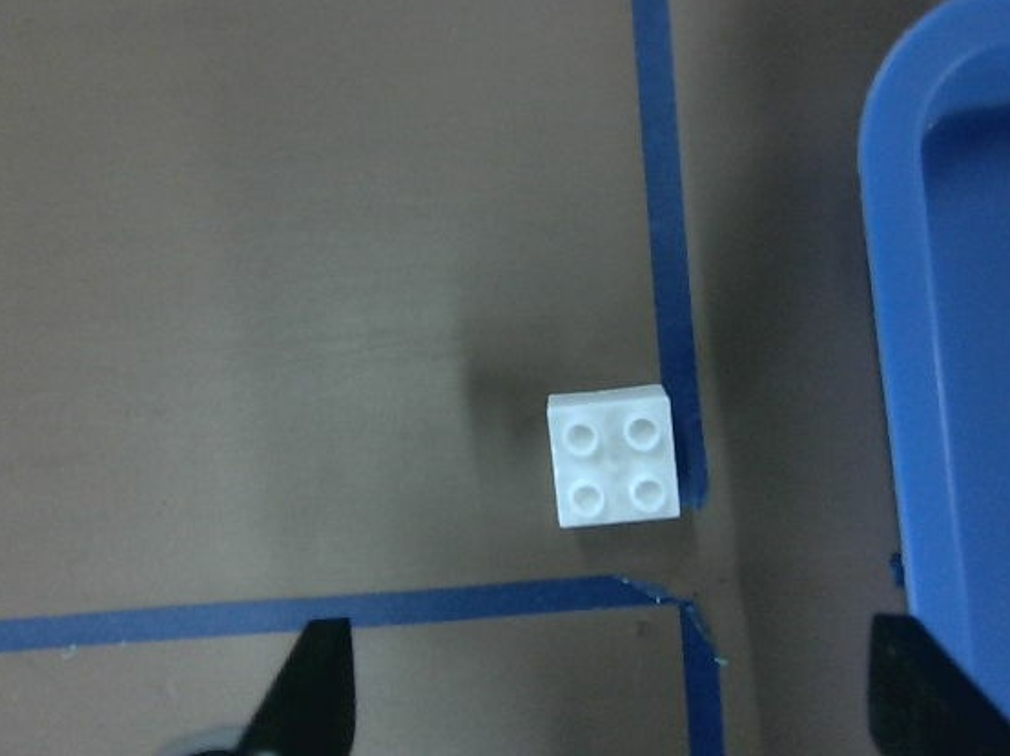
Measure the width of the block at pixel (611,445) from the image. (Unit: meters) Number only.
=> 0.031
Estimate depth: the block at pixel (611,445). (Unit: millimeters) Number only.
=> 218
